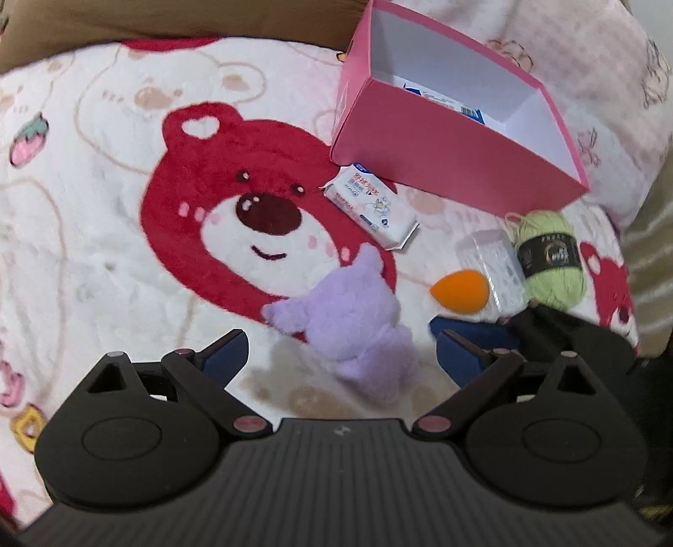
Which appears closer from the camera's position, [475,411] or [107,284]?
[475,411]

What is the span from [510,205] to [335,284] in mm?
240

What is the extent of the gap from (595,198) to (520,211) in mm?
292

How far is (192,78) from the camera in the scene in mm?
283

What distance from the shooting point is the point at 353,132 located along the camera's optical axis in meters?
0.253

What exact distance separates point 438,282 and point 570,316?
132 mm

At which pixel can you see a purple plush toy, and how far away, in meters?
[358,328], 0.200 meters

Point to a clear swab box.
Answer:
(496, 269)

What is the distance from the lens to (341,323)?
0.199m

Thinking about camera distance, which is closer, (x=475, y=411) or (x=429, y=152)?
(x=475, y=411)

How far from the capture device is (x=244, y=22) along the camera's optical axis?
305mm

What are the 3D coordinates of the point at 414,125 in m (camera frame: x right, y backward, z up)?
(0.061, -0.235, 0.110)

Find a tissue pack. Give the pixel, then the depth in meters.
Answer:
[374,206], 0.268 meters

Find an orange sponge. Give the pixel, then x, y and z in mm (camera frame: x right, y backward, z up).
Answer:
(460, 290), at (103, -254, -26)

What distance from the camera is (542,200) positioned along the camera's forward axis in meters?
0.297

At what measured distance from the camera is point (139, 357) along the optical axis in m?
0.172

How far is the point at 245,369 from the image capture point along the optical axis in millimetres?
192

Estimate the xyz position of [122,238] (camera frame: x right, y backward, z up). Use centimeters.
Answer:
(-16.7, -20.0, 1.6)

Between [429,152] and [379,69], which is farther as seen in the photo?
[379,69]

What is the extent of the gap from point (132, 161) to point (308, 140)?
171mm

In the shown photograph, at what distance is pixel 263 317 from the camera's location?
0.198m

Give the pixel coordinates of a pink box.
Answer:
[454, 155]

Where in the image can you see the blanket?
(105,210)
